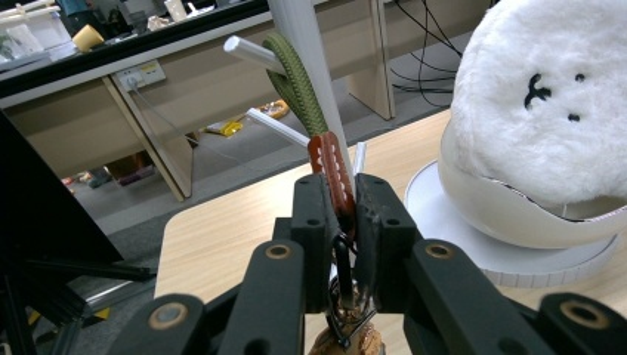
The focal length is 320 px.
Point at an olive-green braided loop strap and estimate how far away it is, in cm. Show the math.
Location: (293, 85)
Edge pixels: (268, 35), (317, 134)
Size in pixels = √((317 − 268)² + (134 − 35)²) = 110 px
Actual size ≈ 4.6 cm
Depth = focal length × actual size / size in pixels = 320 × 4.6 / 110 = 13.4 cm
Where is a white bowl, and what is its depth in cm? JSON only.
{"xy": [499, 210], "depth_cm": 20.8}
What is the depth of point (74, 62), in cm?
112.8
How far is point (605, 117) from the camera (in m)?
0.196
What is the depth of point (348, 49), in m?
1.523
